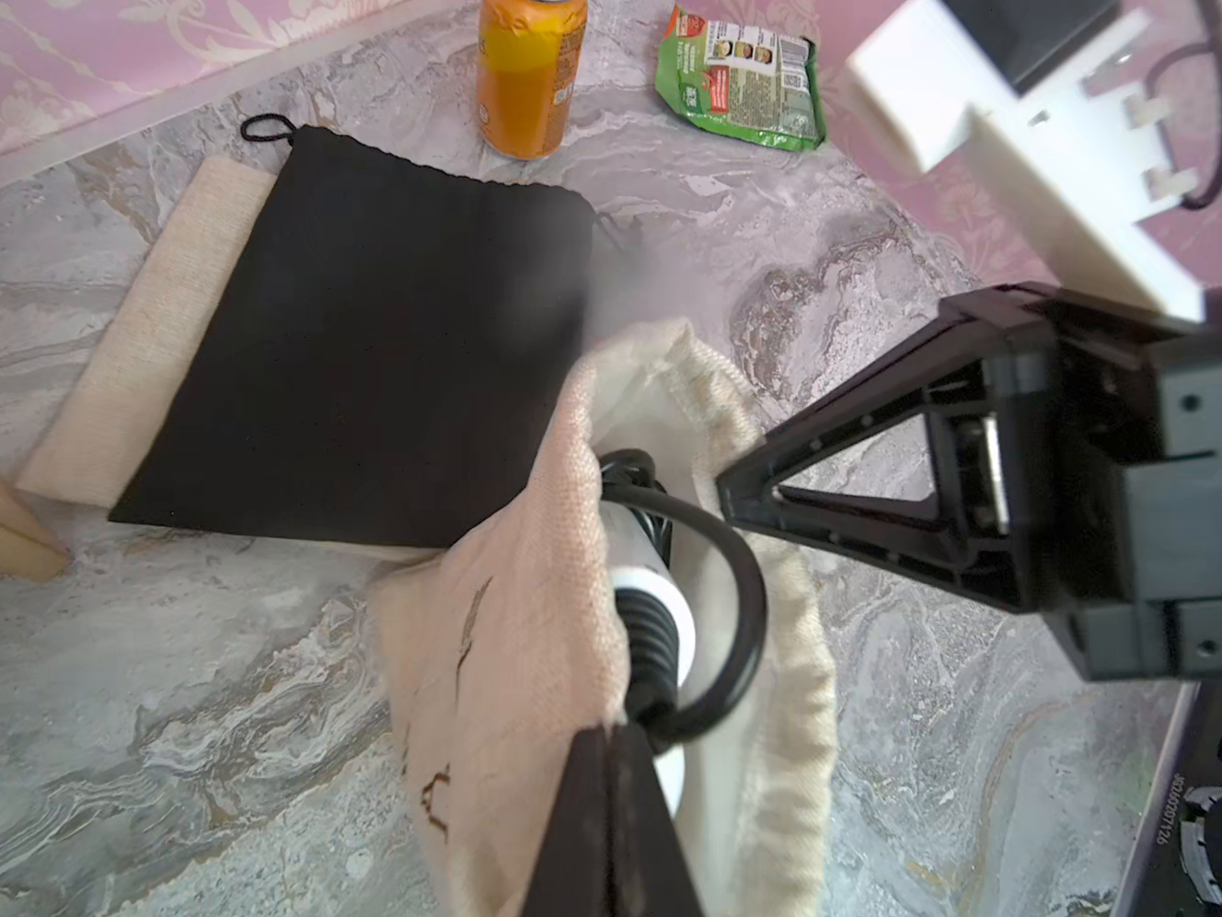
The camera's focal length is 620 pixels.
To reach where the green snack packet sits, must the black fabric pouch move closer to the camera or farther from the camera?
farther
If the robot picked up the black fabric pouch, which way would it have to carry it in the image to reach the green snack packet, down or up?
up
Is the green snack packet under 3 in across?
nope
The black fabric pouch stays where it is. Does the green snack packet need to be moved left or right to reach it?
left
